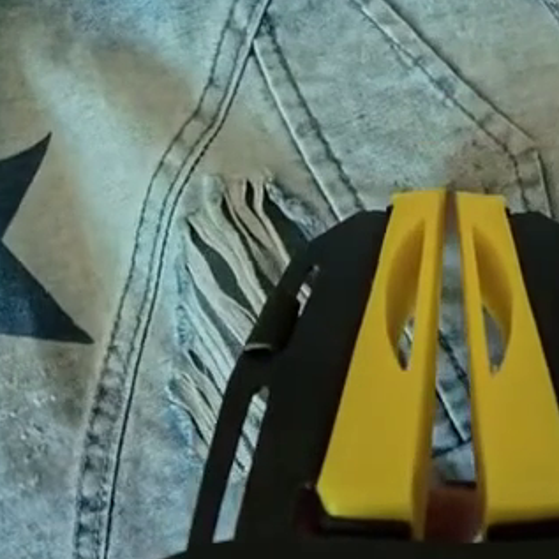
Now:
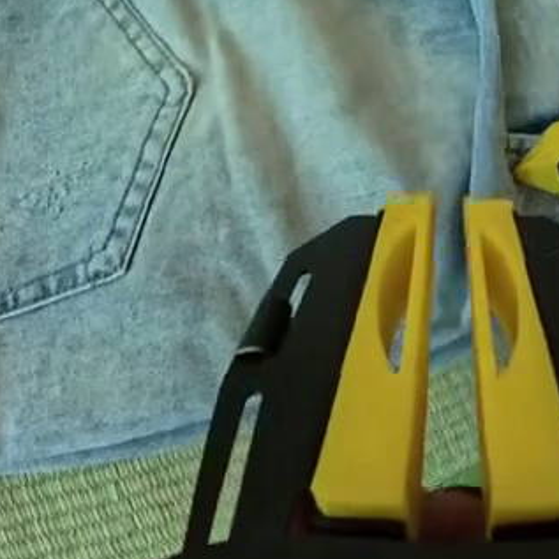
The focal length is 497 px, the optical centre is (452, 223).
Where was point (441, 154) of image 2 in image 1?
hidden
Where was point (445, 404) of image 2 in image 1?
out of view
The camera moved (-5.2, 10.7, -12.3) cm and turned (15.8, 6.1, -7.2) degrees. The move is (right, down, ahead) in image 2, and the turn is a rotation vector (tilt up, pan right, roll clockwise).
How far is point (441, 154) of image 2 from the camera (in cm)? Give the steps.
Match in image 1: hidden, so can't triangulate
Depth by eye: about 27.5 cm
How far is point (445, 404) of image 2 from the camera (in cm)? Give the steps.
Match in image 1: out of view, so can't triangulate
Depth by eye: about 22.8 cm
